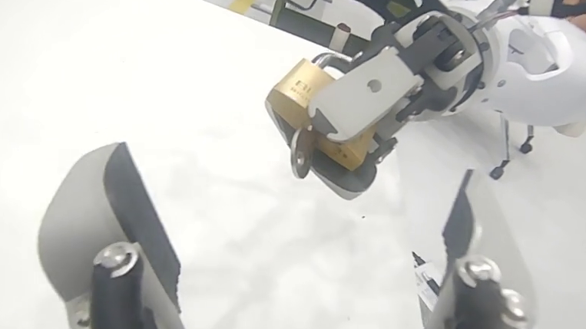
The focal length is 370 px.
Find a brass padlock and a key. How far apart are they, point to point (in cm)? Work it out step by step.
Brass padlock: pixel (299, 90), depth ≈ 14.3 cm
Key: pixel (302, 154), depth ≈ 14.4 cm
Gap in the image plane ≈ 2.5 cm
Depth gap = 14.4 - 14.3 = 0.1 cm
Total distance = √(gap in the image plane² + depth gap²) = √(2.5² + 0.1²) = 2.5 cm
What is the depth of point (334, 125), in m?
0.133
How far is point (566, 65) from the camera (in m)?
0.307
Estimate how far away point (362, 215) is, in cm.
38.9
